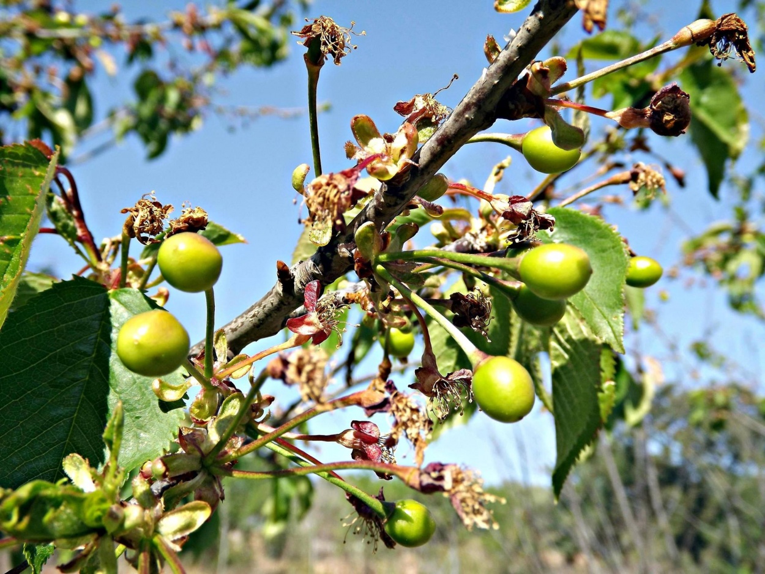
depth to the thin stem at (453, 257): 13.4 cm
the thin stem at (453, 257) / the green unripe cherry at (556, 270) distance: 1.7 cm
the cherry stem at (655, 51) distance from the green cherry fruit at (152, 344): 8.2 cm
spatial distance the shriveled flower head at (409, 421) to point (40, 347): 6.3 cm
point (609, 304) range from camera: 16.2 cm
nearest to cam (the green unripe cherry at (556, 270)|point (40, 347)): The green unripe cherry at (556, 270)
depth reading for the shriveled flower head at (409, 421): 13.8 cm
